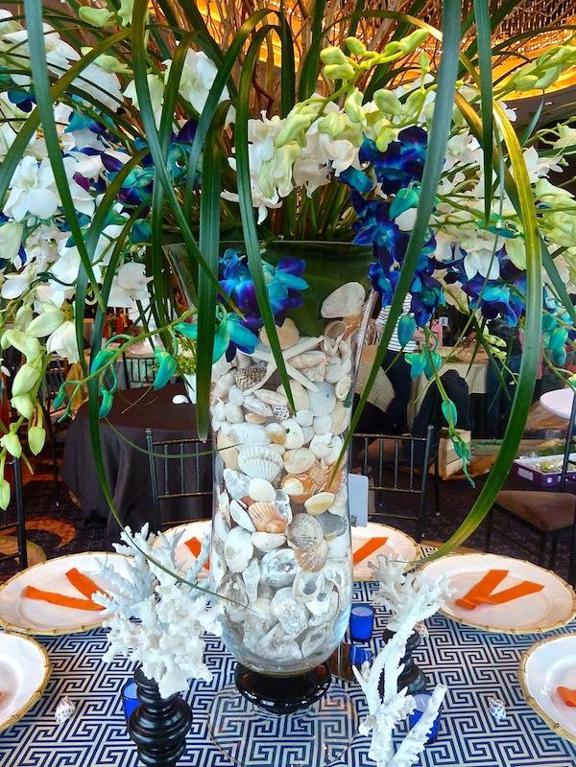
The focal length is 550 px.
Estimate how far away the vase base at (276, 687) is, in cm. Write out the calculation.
Endpoints: (234, 681), (331, 681)
Actual size ≈ 16.0 cm
Size in pixels = 331 - 234 = 97 px
Distance = focal length * actual size / size in pixels = 550 * 16.0 / 97 = 90.7 cm
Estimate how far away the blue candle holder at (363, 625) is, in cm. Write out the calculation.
Endpoints: (363, 603), (359, 643)
Actual size ≈ 8.0 cm
Size in pixels = sqrt((363 - 359)^2 + (643 - 603)^2) = 40 px
Distance = focal length * actual size / size in pixels = 550 * 8.0 / 40 = 110.0 cm
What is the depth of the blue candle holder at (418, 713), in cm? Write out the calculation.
Endpoints: (419, 692), (433, 742)
Actual size ≈ 8.2 cm
Size in pixels = sqrt((433 - 419)^2 + (742 - 692)^2) = 52 px
Distance = focal length * actual size / size in pixels = 550 * 8.2 / 52 = 86.7 cm
